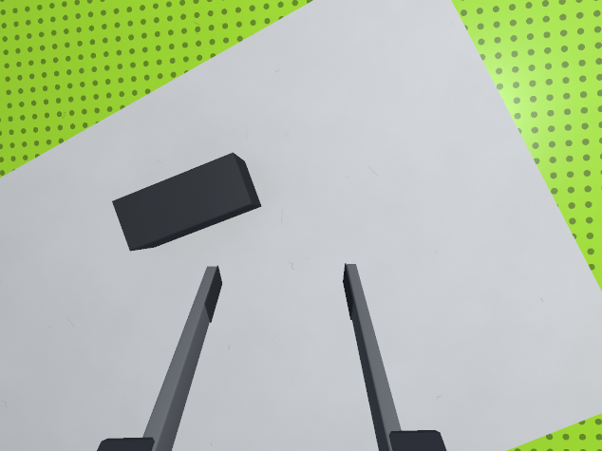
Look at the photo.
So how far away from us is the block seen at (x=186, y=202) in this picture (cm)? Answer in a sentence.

The distance from the camera to the block seen at (x=186, y=202) is 16 cm.

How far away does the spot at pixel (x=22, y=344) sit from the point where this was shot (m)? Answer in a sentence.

The distance from the camera to the spot at pixel (x=22, y=344) is 0.20 m.

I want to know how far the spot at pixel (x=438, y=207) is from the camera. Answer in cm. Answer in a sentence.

The distance from the camera to the spot at pixel (x=438, y=207) is 17 cm.

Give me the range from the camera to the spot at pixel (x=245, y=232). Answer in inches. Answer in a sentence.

The range from the camera to the spot at pixel (x=245, y=232) is 7 in.

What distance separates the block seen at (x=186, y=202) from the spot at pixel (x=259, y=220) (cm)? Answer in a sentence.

The estimated distance from the spot at pixel (x=259, y=220) to the block seen at (x=186, y=202) is 5 cm.

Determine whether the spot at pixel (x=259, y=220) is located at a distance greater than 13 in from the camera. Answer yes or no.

No

